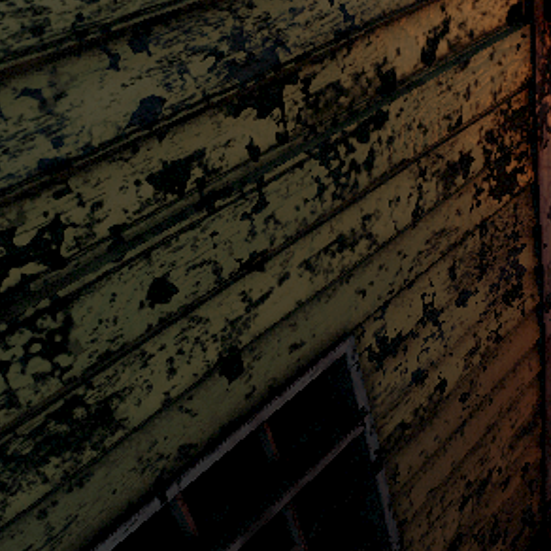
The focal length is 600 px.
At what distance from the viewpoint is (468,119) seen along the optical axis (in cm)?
208

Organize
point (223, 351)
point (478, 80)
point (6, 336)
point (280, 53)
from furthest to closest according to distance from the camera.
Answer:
point (478, 80) > point (223, 351) > point (280, 53) > point (6, 336)

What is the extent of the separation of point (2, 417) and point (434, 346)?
62.7 inches

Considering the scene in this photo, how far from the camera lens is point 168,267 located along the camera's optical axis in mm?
1436

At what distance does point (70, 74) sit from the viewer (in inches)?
46.7

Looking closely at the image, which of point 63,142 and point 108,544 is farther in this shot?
point 108,544

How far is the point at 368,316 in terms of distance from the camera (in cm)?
203

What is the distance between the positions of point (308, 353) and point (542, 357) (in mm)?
1704

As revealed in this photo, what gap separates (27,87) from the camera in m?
1.14

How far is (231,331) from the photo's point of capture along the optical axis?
163 cm

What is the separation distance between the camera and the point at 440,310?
7.61ft

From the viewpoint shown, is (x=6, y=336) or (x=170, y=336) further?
(x=170, y=336)

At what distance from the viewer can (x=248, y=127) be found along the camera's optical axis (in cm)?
150

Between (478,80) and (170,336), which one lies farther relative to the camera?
(478,80)

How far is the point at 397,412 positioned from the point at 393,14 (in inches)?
55.2

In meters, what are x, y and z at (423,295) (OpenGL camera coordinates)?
(0.54, -0.07, -2.20)

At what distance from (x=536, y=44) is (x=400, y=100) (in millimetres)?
781

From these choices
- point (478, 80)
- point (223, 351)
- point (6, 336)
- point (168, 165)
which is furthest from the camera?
point (478, 80)

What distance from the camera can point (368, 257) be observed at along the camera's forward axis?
1950mm

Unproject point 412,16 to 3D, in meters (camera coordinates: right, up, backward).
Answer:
(0.41, 0.78, -1.79)

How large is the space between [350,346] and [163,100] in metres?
0.99

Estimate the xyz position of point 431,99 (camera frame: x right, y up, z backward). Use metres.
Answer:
(0.50, 0.57, -1.92)

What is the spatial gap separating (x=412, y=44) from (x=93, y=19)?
103cm
